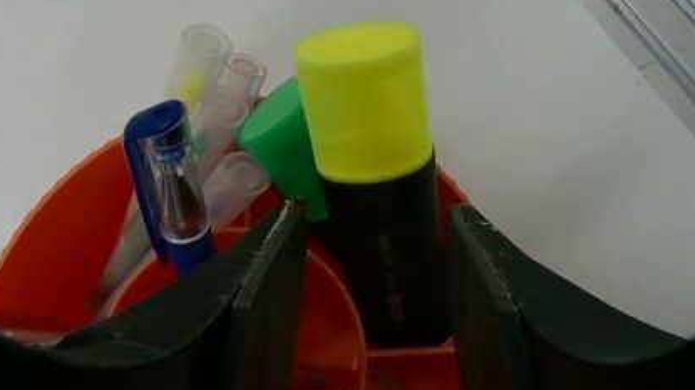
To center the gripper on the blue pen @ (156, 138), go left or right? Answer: Left.
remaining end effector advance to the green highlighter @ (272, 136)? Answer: 24 mm.
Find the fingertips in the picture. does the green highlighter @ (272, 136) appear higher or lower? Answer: Higher.
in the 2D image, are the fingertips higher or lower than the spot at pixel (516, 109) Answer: Lower.
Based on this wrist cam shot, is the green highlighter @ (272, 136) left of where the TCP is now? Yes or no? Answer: Yes.
